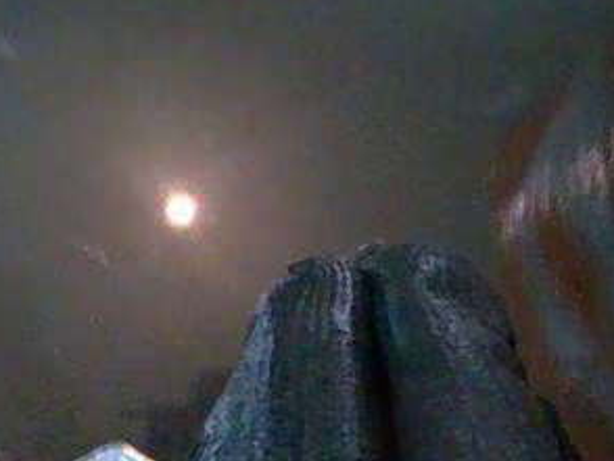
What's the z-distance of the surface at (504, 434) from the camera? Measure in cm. About 6.5 centimetres from the camera.
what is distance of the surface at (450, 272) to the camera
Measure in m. Estimated at 0.086 metres.
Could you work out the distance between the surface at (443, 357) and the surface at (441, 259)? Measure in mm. Somewhere around 19 millimetres.
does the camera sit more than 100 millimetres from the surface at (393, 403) no
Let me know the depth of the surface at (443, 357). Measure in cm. Around 7.2 centimetres.
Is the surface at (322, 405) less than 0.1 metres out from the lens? yes
